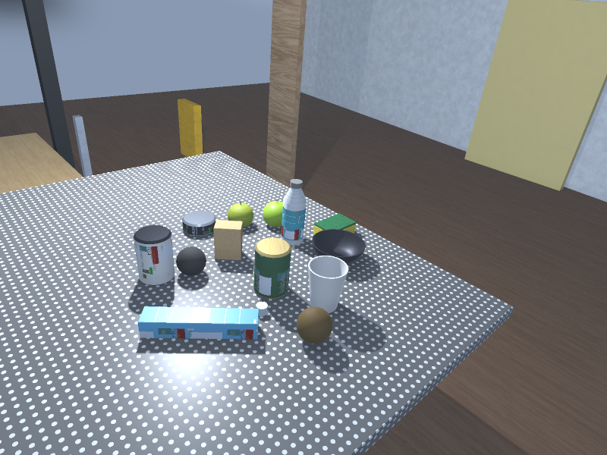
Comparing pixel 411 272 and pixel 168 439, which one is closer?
pixel 168 439

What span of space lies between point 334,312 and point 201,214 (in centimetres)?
46.2

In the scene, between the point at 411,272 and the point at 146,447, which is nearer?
the point at 146,447

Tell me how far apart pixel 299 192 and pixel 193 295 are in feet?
1.132

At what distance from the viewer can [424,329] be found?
84.3cm

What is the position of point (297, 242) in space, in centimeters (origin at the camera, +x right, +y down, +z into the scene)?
(-1.4, 3.8, 108.1)

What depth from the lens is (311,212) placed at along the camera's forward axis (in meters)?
1.249

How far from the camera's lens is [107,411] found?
0.631 meters

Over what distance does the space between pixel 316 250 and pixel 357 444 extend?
460 millimetres

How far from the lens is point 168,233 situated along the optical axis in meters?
0.873

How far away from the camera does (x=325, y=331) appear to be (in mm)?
754

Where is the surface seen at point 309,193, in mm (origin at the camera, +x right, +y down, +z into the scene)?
(40, -236, 2970)

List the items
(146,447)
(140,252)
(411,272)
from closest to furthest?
1. (146,447)
2. (140,252)
3. (411,272)

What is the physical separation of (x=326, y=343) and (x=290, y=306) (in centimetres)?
11.9

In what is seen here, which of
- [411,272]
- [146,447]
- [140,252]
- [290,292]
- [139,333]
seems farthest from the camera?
[411,272]

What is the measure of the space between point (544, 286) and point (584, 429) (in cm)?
88.3

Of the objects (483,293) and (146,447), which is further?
(483,293)

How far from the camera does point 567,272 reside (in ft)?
7.638

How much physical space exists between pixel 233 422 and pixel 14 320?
1.522 ft

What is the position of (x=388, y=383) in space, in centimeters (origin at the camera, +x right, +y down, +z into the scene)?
(14.3, 26.3, 71.8)

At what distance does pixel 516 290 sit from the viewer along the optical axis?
214.5 cm

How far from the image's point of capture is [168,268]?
2.926 feet

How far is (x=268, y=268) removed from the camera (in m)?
0.847
